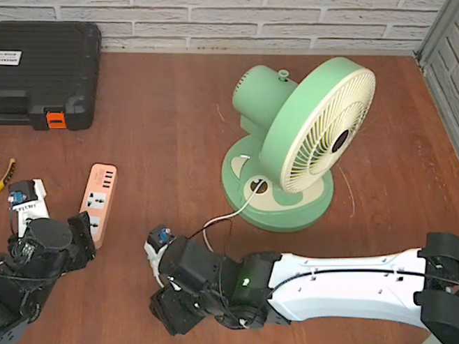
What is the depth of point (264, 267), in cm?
61.6
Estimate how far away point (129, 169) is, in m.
1.027
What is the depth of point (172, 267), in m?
0.651
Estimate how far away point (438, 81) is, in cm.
123.5
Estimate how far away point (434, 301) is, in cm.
45.1
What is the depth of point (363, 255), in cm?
91.8
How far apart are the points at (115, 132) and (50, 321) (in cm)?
39.1
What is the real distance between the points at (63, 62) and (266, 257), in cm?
65.4
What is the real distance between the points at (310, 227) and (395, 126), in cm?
33.0
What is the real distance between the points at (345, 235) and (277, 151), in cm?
32.4
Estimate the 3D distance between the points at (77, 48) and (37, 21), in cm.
14.5
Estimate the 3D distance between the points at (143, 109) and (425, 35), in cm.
70.7
